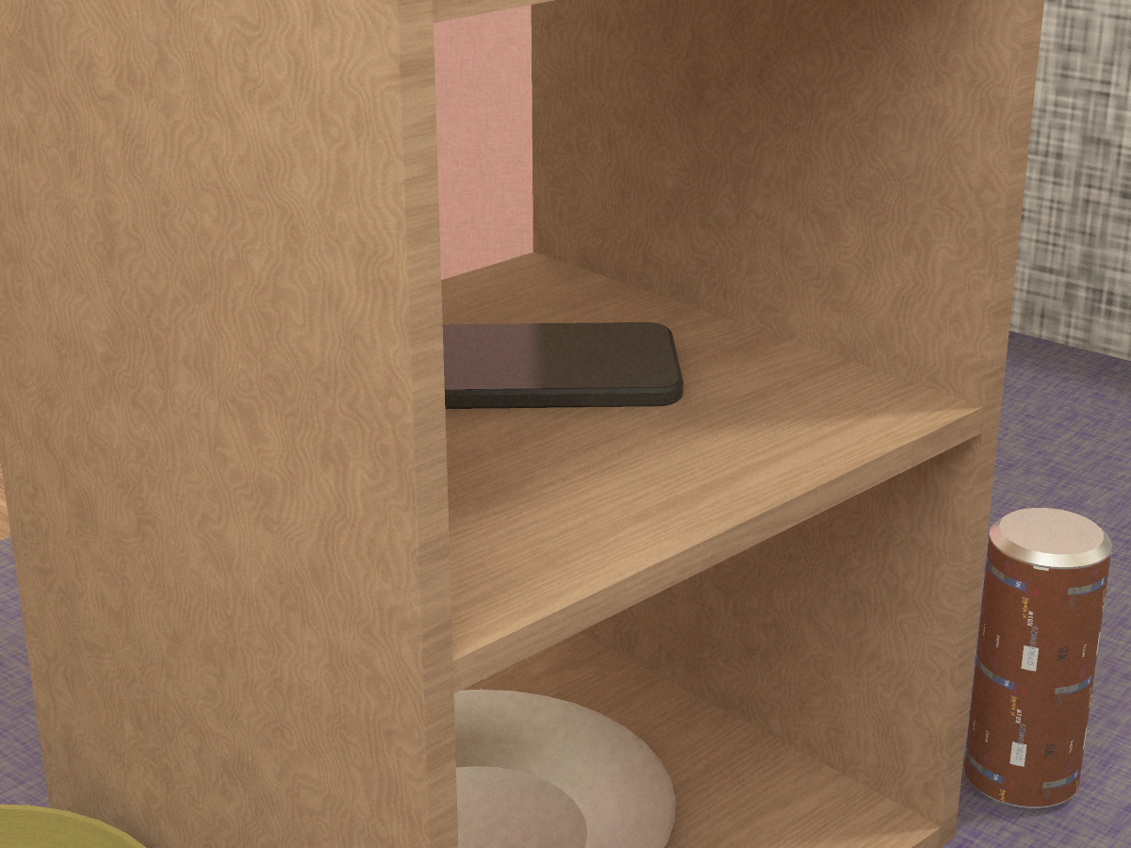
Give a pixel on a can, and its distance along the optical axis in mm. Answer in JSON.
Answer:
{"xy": [1036, 657], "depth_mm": 801}

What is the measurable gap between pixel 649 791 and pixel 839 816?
88 mm

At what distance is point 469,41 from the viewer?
2.999 metres

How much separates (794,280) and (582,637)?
0.870 ft

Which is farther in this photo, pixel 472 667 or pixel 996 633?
pixel 996 633

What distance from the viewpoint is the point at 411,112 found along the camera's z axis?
1.552 ft

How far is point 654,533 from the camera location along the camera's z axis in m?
0.625

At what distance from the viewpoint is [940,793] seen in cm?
80.3

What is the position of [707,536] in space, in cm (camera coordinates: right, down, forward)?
(4.9, 3.9, 62.3)

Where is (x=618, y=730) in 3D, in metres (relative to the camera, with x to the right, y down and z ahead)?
(0.025, 0.142, 0.840)

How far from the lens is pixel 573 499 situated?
64.9 centimetres

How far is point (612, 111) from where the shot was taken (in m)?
0.831

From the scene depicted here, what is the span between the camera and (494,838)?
794 mm

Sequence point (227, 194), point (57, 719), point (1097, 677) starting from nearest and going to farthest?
point (227, 194), point (57, 719), point (1097, 677)

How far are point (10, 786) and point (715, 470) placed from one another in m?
0.399

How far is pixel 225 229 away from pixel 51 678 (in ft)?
0.925

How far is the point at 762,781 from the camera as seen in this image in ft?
2.754

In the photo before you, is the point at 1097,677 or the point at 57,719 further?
the point at 1097,677
